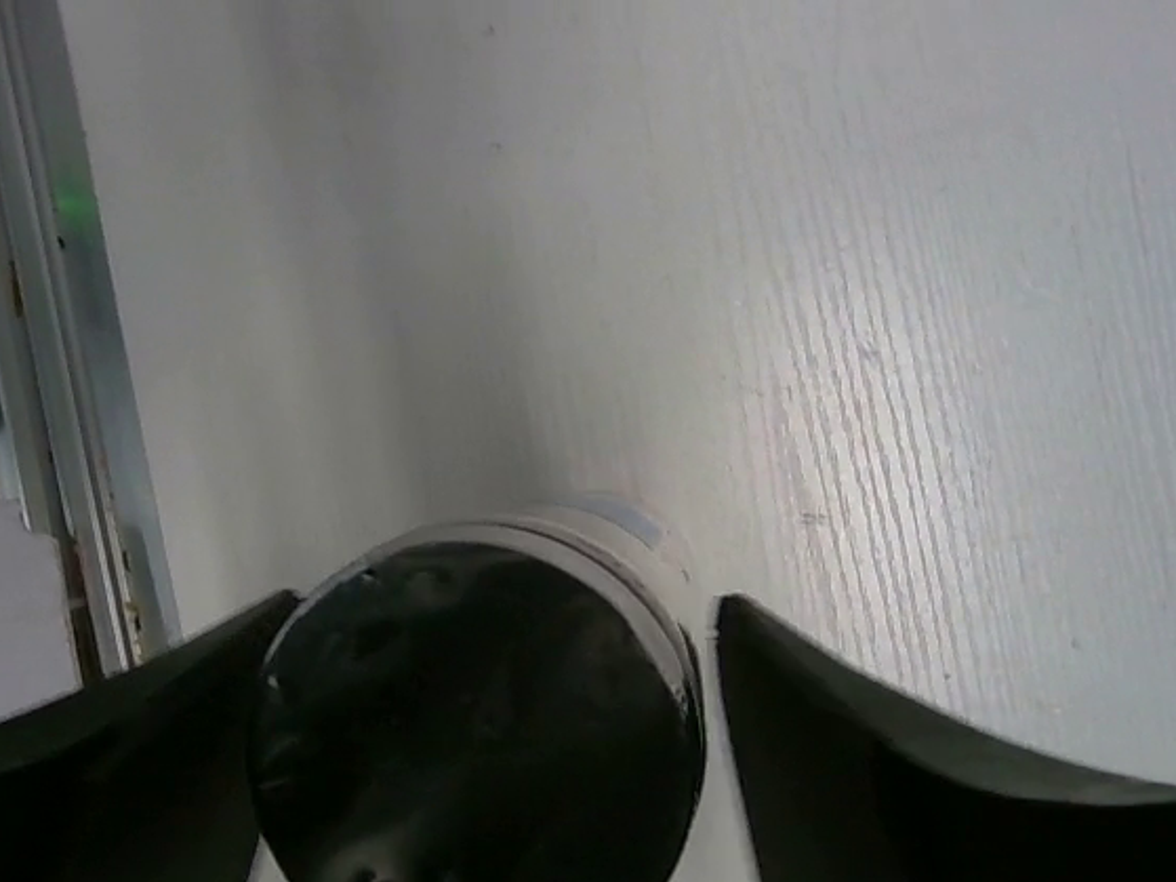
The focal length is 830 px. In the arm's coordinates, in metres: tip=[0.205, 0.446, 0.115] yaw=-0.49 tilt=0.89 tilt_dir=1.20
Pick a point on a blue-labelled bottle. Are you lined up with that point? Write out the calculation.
Blue-labelled bottle: pixel (480, 760)
Going straight down, the gripper lands at: (510, 609)
Error right in the picture ~ 0.006 m, after correcting for the viewing angle (in raw pixels, the point is left of the landing spot)
Error up in the picture ~ -0.011 m
Picture right, in the arm's axes = (cos(yaw), sin(yaw)) = (cos(-0.49), sin(-0.49)) = (0.882, -0.471)
Picture up, in the arm's axes = (-sin(yaw), cos(yaw)) = (0.471, 0.882)
Move = error right * picture right + error up * picture up = 0.006 * (0.882, -0.471) + (-0.011) * (0.471, 0.882) = (0.000, -0.013) m
Target = tip + move = (0.205, 0.446) + (0.000, -0.013) = (0.205, 0.433) m
Length of the move = sqrt(0.000**2 + (-0.013)**2) = 0.013 m
Lined up (within 0.02 m)? 0.013 < 0.02, so yes
